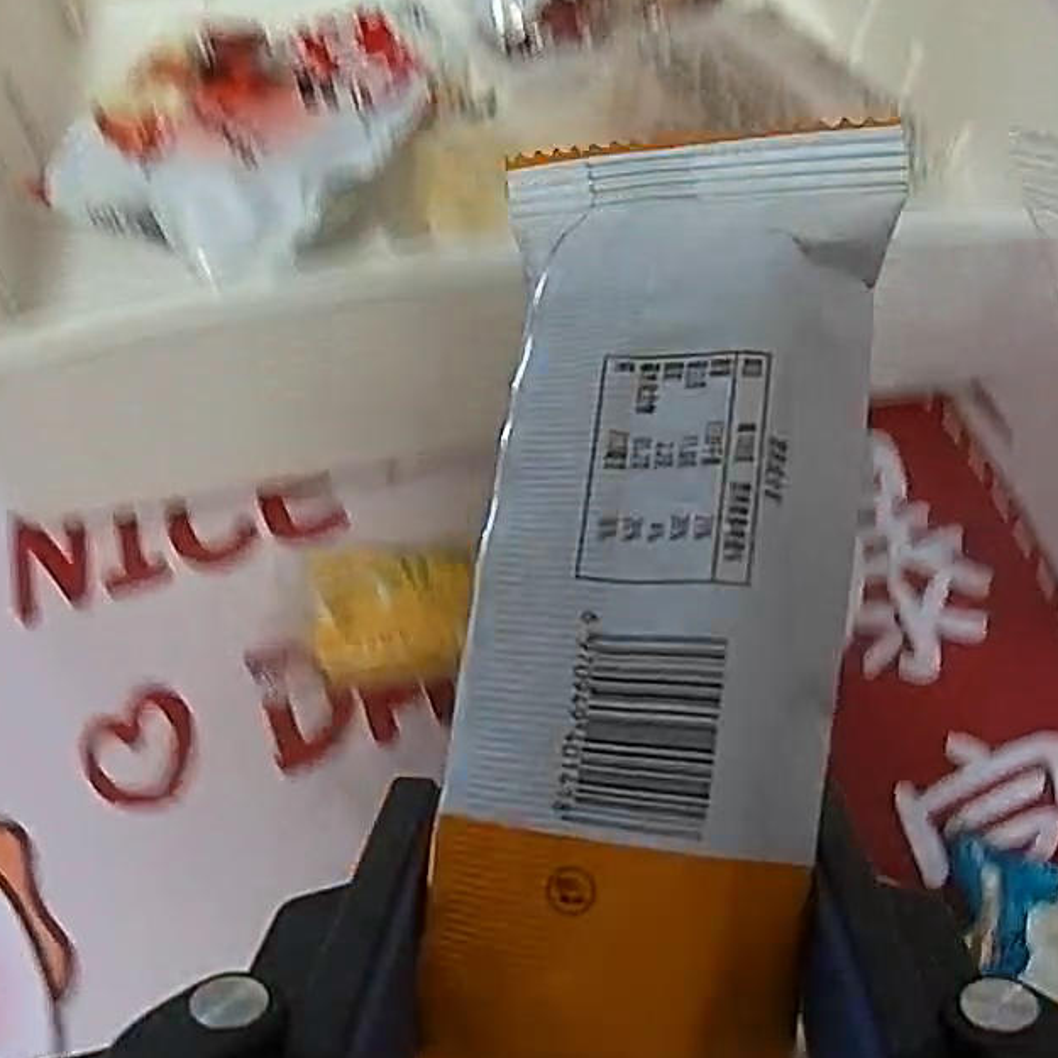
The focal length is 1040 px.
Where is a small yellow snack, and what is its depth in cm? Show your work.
Location: (391, 610)
Opposite edges: (391, 549), (391, 684)
Apparent span = 684 - 549 = 135 px
True span: about 3.1 cm
Depth = focal length * true span / apparent span = 1040 * 3.1 / 135 = 23.9 cm
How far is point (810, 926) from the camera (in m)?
0.09
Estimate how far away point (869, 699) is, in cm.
25.4
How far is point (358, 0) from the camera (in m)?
0.35
